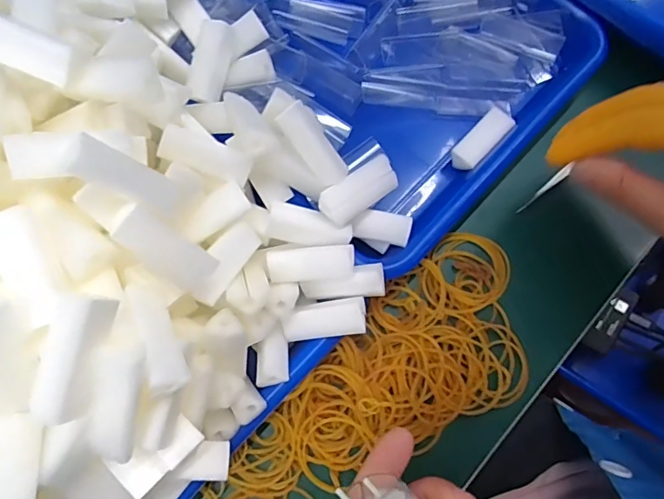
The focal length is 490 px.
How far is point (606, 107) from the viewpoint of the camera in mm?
254

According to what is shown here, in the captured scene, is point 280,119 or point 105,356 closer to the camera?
point 105,356

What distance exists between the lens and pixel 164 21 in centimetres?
28.5

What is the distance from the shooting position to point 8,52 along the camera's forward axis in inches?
7.80

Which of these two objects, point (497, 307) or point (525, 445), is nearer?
point (497, 307)

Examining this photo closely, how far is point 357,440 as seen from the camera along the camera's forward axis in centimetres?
27.7

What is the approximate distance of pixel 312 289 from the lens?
10.73 inches

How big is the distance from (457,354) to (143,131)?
212 mm

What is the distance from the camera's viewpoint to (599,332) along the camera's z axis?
51.0cm

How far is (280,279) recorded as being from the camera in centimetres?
26.6

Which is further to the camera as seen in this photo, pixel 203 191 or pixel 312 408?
pixel 312 408

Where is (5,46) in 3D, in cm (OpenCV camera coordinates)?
(-13.2, -8.2, 19.7)

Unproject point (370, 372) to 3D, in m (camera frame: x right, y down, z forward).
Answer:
(0.022, 0.071, 0.281)

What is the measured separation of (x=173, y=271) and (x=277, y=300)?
2.33 inches

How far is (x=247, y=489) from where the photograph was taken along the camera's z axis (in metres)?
0.270

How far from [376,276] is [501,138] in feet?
0.438

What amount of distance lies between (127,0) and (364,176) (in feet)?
0.509

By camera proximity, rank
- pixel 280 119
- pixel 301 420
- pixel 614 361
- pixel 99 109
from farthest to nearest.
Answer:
pixel 614 361 → pixel 301 420 → pixel 280 119 → pixel 99 109

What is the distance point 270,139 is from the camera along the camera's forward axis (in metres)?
0.246

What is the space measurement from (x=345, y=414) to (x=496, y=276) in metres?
0.128

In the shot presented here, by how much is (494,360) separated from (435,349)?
3.8cm

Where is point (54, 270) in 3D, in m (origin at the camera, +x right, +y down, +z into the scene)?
(-0.105, 0.008, 0.185)

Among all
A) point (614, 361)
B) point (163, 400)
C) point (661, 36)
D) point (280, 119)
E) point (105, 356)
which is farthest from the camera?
point (614, 361)
